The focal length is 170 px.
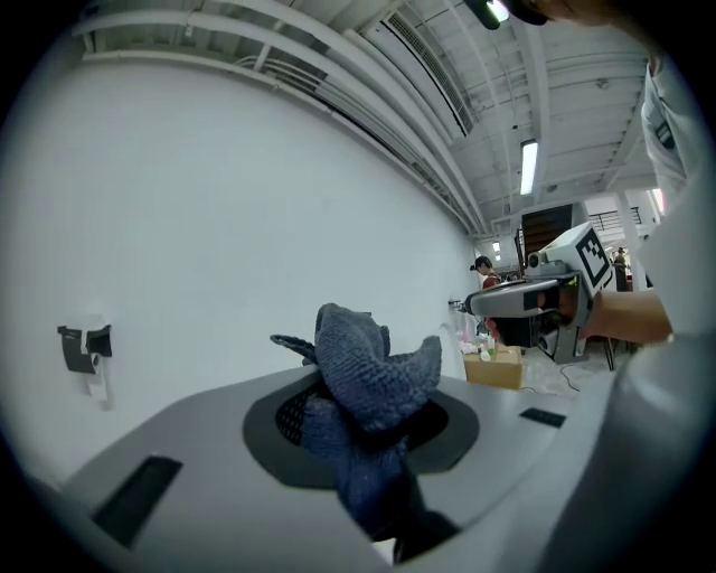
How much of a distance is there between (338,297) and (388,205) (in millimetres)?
934

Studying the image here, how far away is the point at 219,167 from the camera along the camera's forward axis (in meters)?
0.50

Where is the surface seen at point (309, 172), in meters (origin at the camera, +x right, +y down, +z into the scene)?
(-0.268, -0.622, 0.824)

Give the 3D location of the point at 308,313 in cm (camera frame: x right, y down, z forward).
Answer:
(-22.3, 13.6, 74.2)

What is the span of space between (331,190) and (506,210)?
12.971 feet

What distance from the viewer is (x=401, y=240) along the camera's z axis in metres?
1.38

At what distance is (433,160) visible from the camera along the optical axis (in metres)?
1.41

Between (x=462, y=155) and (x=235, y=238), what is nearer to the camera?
(x=235, y=238)

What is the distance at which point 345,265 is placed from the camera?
3.034 ft

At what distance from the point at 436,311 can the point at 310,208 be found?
158.4cm

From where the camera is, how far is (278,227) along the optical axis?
26.96 inches

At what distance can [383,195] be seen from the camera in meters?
1.29

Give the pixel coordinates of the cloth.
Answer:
(365, 410)

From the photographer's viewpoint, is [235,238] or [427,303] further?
[427,303]

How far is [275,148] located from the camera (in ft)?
2.25

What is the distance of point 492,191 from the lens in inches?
91.22

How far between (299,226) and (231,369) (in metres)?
0.67
